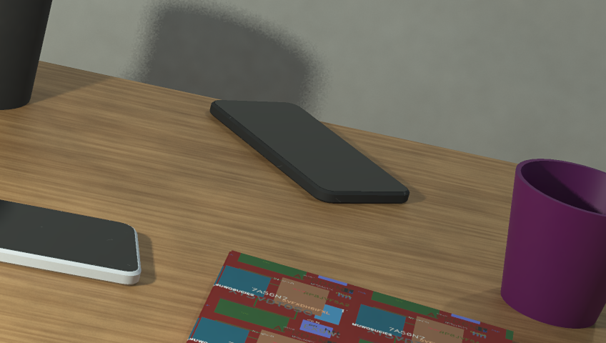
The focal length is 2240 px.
- the point at <510, 335> depth (from camera): 122 cm
- the point at <513, 220> distance from lens: 129 cm
- depth of the point at <595, 245>: 126 cm
- more remote of the point at <301, 27> and the point at <311, 131>: The point at <301, 27>
- the phone seen at <309, 152> z-depth: 144 cm
- the cup seen at <557, 244> depth from viewpoint: 127 cm
- distance from camera to the point at <261, 147>: 143 cm
